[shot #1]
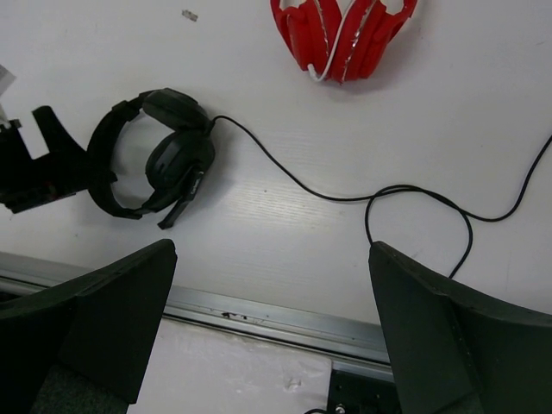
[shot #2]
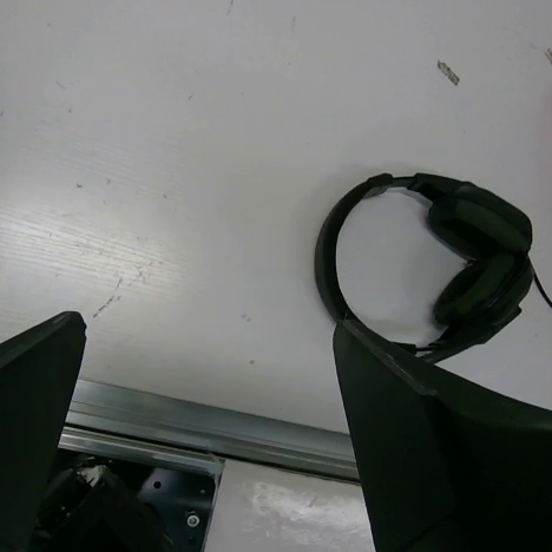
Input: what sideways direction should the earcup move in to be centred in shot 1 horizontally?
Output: right
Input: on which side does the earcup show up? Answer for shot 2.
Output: right
